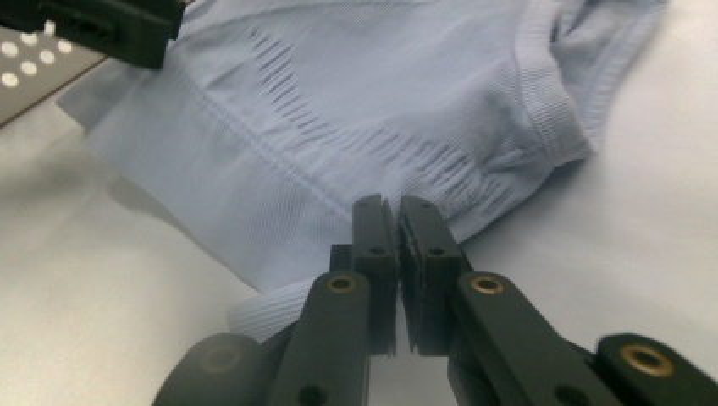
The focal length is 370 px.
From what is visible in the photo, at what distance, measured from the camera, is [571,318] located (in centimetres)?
12.9

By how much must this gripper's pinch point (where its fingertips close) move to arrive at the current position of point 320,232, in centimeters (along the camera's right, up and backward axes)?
(-2.3, -0.5, -2.4)

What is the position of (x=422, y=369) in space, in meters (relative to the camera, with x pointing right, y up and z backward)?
(0.022, -0.058, -0.128)

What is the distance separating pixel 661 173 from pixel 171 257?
22.2 cm

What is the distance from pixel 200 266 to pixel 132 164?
73 mm

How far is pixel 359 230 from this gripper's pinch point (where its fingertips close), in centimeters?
2.5

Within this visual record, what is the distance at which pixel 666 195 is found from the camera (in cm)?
14.8

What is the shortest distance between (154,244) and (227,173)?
0.053 metres

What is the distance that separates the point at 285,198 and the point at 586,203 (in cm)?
12.6

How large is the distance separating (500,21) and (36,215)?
278 millimetres

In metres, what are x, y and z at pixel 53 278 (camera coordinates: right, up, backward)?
(-0.151, -0.038, -0.181)

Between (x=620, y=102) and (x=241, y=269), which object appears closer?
(x=241, y=269)

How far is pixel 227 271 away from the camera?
165 mm

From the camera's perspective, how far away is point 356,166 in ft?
0.492

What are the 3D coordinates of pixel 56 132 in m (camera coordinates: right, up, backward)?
(-0.214, 0.049, -0.258)

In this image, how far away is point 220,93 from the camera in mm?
203

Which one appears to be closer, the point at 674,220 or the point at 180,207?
the point at 674,220

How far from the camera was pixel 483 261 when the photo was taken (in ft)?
0.482

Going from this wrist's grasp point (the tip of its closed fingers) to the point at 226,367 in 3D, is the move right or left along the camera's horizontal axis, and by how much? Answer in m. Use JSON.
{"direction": "left", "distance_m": 0.029}

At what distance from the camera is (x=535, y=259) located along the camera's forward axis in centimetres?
14.3

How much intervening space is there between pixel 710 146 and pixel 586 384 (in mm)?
169

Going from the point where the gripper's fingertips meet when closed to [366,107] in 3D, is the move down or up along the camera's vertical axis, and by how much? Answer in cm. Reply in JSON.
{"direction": "up", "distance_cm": 5.3}

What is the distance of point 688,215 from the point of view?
0.142 m

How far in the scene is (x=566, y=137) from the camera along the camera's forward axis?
5.35 inches

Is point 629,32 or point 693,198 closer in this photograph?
point 693,198

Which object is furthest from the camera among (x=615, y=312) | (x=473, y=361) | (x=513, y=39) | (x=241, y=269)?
(x=513, y=39)

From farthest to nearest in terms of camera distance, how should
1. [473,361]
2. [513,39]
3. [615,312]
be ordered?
[513,39] > [615,312] > [473,361]
